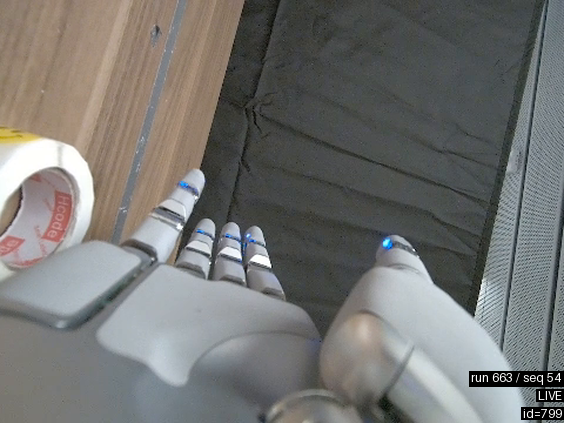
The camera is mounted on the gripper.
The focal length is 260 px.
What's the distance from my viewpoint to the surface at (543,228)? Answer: Roughly 133.7 centimetres
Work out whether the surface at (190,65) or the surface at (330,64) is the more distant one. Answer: The surface at (330,64)
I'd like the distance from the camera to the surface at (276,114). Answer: Roughly 65.2 centimetres
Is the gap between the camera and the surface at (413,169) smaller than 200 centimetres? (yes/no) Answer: Yes
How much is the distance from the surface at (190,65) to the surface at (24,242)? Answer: Roughly 27.7 centimetres
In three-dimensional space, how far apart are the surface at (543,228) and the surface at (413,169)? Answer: Roughly 115.3 centimetres
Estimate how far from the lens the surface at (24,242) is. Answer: Roughly 12.7 centimetres
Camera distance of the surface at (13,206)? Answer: Roughly 12.9 centimetres
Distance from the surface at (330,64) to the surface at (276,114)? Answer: Roughly 20.1 centimetres
